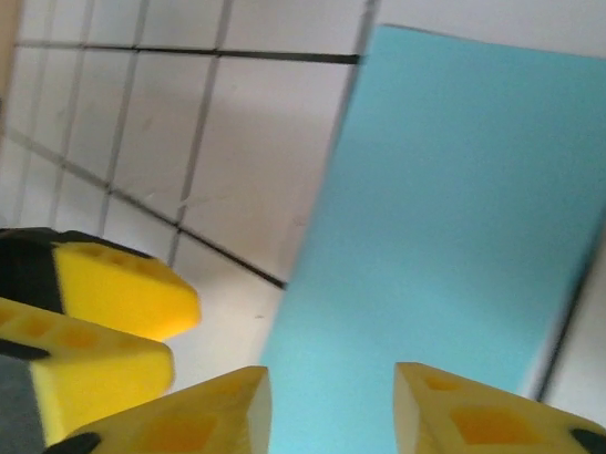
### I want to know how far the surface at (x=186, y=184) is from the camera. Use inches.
10.0 in.

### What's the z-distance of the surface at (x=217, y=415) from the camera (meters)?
0.070 m.

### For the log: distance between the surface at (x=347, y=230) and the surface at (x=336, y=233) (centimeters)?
0.6 cm.

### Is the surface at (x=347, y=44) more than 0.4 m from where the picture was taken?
Nope.

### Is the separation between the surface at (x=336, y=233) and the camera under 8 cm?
Nope.

